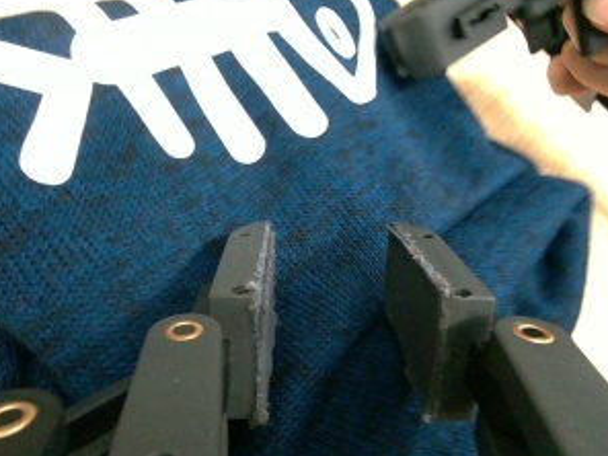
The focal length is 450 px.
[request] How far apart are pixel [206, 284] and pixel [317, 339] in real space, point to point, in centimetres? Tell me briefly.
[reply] Looks like 3 cm.
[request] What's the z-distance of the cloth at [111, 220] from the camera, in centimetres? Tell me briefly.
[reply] I'd estimate 9 cm.
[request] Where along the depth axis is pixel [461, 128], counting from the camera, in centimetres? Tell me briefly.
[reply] Roughly 19 cm.
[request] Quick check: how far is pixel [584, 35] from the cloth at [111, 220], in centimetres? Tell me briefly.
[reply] About 20 cm apart.
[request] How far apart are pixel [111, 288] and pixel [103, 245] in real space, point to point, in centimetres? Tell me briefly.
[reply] Best guess: 1 cm.
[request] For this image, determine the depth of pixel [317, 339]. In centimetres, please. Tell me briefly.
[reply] Its depth is about 10 cm.
